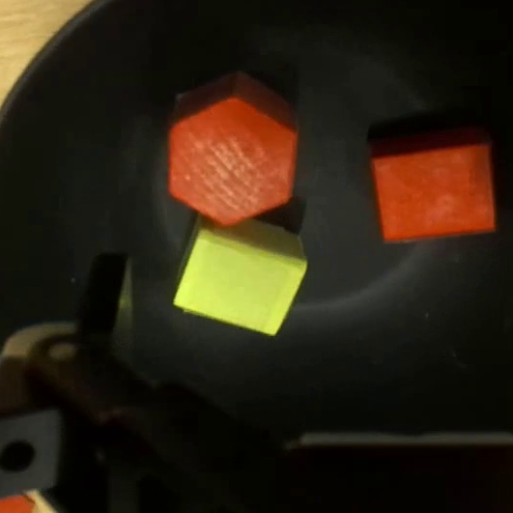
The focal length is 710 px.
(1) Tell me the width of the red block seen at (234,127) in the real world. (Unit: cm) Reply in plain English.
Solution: The breadth of the red block seen at (234,127) is about 3.5cm.
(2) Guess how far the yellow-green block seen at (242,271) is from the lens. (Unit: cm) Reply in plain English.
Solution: The yellow-green block seen at (242,271) sits 21.0cm from the camera.
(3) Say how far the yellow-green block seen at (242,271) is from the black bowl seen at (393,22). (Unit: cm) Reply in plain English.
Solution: The yellow-green block seen at (242,271) and the black bowl seen at (393,22) sit about 8.2cm from each other.
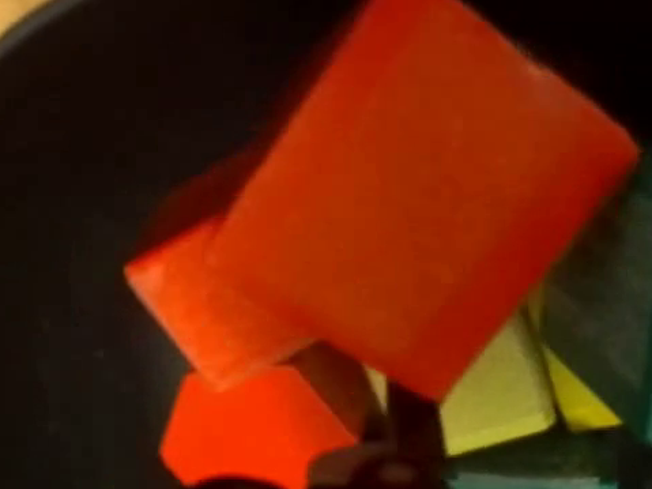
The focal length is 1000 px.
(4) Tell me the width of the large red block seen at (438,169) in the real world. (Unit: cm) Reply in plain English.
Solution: The breadth of the large red block seen at (438,169) is about 3.9cm.
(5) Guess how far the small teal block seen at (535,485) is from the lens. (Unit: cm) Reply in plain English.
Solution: The small teal block seen at (535,485) sits 16.6cm from the camera.
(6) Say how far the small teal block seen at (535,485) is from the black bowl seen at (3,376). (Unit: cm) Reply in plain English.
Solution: The small teal block seen at (535,485) and the black bowl seen at (3,376) sit about 10.2cm from each other.
